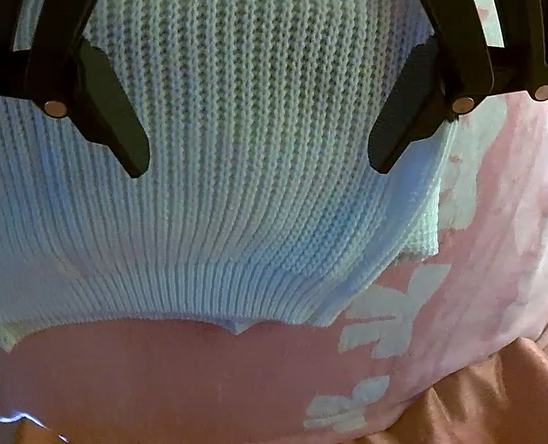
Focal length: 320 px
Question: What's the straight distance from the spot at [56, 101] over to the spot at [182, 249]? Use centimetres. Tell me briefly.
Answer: It comes to 11.2 cm.

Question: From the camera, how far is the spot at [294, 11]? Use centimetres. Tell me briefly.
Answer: About 11.6 cm from the camera.

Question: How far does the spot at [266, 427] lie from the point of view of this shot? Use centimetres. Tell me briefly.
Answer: It's roughly 29.6 cm from the lens.

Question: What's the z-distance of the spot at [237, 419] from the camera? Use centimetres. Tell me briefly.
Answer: The depth is 28.2 cm.

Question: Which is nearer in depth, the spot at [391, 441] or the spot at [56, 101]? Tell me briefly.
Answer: The spot at [56, 101], I think.

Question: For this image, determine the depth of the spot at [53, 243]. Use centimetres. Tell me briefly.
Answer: 14.8 cm from the camera.

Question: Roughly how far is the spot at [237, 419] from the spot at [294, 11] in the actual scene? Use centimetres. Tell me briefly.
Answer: The distance is about 33.9 cm.

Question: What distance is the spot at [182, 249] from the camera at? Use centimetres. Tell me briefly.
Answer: Approximately 16.8 cm.

